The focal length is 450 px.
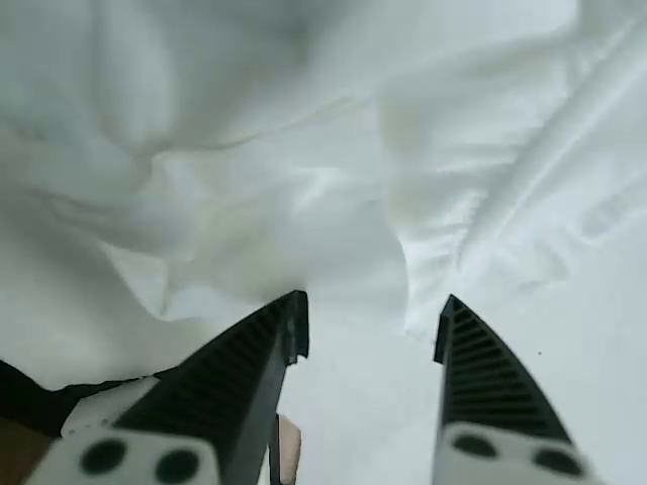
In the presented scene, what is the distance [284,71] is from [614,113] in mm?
103

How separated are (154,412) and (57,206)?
0.411ft

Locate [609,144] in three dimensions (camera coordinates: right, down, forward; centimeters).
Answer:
(8.8, -3.1, 14.6)

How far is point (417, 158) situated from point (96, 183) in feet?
0.38

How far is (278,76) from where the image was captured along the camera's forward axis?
145 millimetres

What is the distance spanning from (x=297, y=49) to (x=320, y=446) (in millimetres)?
185

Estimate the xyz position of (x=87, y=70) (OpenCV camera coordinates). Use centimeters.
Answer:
(-8.2, -5.7, 15.1)

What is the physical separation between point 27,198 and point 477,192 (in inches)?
6.63

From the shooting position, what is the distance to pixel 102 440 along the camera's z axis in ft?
0.25

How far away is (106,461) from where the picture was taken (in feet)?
0.23

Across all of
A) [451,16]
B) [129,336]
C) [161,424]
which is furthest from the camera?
[129,336]

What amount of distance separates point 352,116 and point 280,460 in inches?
7.16

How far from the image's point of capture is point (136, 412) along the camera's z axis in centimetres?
8.4

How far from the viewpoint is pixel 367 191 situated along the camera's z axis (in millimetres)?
156

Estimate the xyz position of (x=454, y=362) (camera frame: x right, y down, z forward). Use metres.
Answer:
(0.026, 0.026, 0.100)

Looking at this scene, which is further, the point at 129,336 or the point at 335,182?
the point at 129,336

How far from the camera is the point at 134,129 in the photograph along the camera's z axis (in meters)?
0.16

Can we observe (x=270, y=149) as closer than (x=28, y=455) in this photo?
Yes

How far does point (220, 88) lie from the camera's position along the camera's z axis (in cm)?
14.9

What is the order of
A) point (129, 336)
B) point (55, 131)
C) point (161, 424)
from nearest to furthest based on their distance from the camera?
point (161, 424), point (55, 131), point (129, 336)

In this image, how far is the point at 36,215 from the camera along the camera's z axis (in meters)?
0.18

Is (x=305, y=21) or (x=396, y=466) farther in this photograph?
(x=396, y=466)

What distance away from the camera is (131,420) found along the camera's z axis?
3.25 inches
